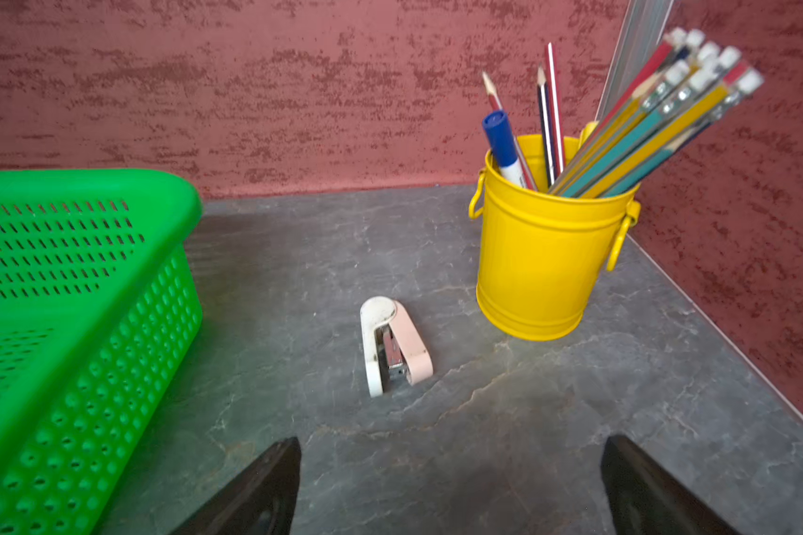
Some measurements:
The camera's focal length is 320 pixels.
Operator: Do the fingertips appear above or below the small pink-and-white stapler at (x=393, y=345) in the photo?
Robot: below
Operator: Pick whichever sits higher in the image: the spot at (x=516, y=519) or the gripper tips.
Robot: the gripper tips
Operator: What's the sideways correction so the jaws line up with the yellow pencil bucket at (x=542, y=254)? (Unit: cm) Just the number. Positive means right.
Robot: +5.8
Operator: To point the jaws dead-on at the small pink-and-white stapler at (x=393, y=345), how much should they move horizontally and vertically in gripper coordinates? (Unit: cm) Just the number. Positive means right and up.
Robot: -3.7, -4.7
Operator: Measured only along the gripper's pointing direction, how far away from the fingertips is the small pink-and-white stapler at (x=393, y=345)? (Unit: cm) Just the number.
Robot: 11.2
